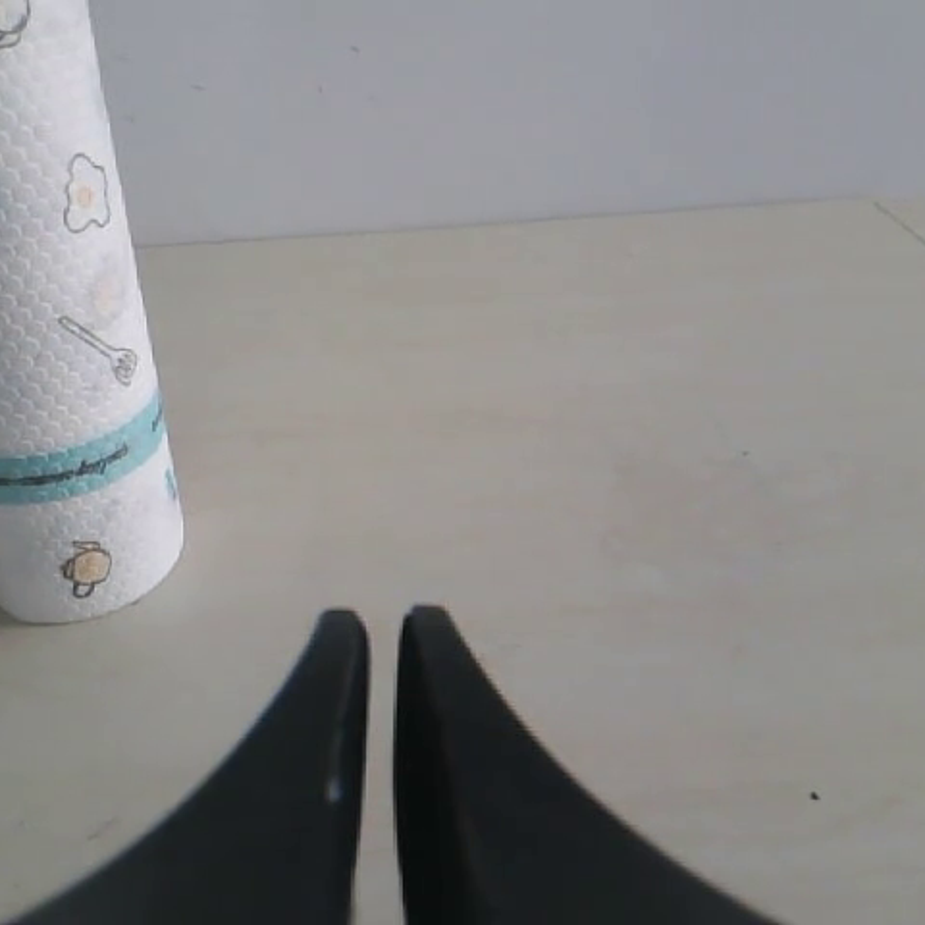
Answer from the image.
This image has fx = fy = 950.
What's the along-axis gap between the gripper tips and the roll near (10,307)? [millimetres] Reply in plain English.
Something like 195 millimetres.
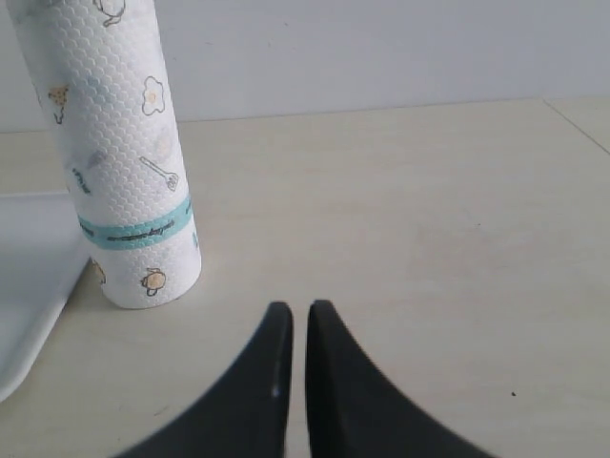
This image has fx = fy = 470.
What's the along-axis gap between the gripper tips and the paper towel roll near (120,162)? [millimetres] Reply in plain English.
Something like 197 millimetres.
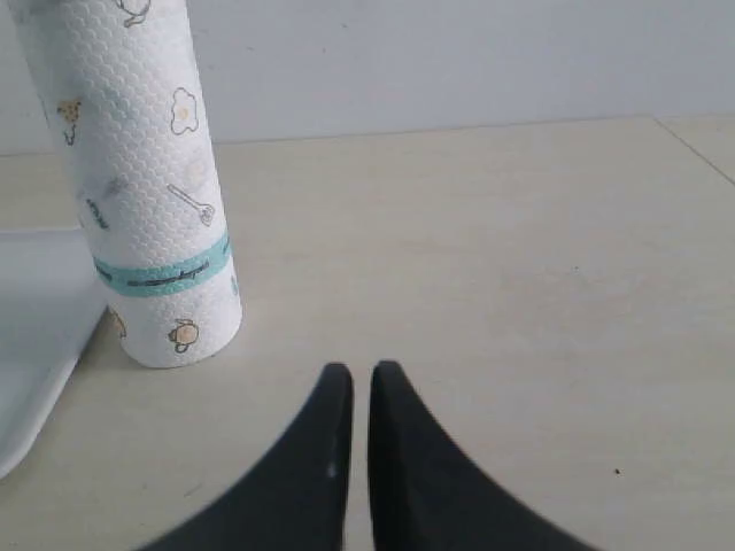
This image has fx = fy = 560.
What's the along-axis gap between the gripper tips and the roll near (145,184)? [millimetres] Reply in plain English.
Something like 196 millimetres.
